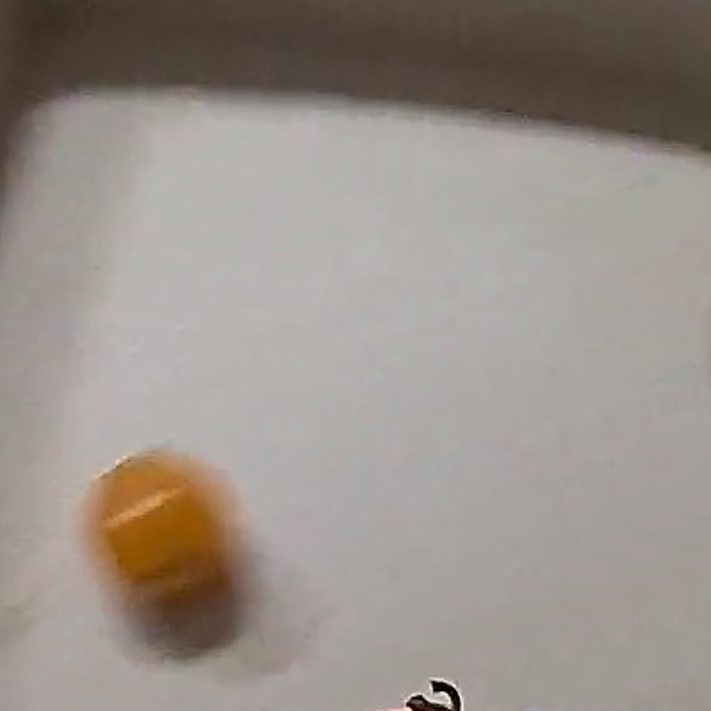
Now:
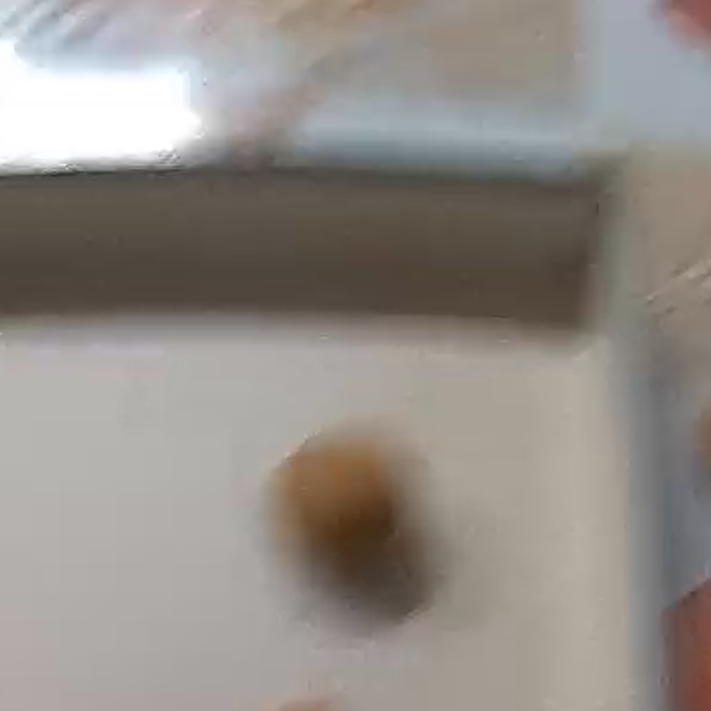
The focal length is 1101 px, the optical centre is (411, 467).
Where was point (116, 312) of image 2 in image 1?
[520, 115]
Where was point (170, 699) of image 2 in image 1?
[580, 515]
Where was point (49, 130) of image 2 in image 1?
out of view
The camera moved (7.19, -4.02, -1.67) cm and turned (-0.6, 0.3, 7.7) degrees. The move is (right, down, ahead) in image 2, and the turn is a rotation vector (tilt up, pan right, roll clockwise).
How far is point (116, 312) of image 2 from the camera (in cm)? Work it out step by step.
Same point in image 1: (520, 115)
Lens distortion: too large to triangulate
Estimated depth ≈ 22.2 cm
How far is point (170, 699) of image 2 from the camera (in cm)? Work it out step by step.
Same point in image 1: (580, 515)
Lens distortion: too large to triangulate
Estimated depth ≈ 19.6 cm
